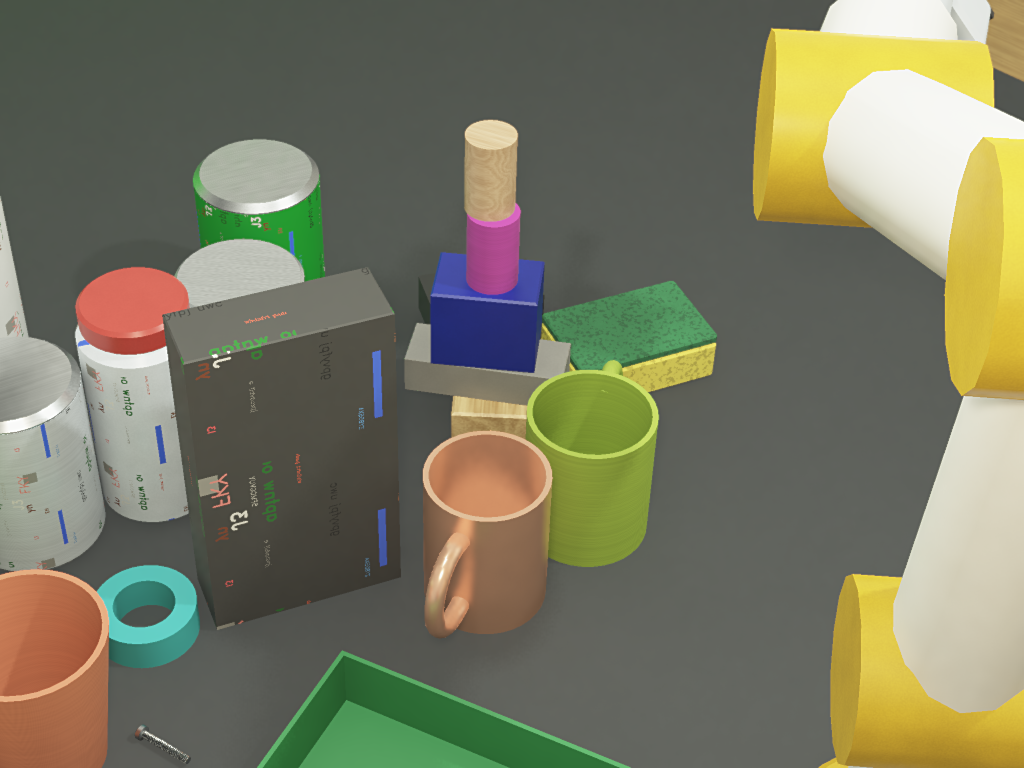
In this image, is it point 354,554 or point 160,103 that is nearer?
point 354,554

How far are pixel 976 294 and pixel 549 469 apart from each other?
0.397 meters

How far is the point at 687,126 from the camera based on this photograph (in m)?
1.298

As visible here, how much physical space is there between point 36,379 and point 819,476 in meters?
0.440

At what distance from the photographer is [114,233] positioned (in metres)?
1.184

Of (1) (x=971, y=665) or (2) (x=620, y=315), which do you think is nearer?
(1) (x=971, y=665)

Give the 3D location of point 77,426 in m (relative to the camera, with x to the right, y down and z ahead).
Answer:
(-0.223, 0.022, 0.917)

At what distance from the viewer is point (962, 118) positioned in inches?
24.40

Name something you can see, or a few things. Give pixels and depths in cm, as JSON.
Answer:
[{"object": "cylinder", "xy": [493, 254], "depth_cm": 96.8}]

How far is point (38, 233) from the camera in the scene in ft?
3.877

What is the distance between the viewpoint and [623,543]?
0.967 metres

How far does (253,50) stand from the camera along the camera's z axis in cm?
136.1

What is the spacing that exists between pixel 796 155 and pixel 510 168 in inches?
10.47

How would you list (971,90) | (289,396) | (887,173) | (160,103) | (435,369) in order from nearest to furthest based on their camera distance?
1. (887,173)
2. (971,90)
3. (289,396)
4. (435,369)
5. (160,103)

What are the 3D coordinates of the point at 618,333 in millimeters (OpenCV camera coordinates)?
(64, -30, 1069)

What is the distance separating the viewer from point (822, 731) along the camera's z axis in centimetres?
89.2

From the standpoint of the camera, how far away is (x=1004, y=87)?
53.10 inches

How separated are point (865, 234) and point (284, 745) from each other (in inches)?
22.54
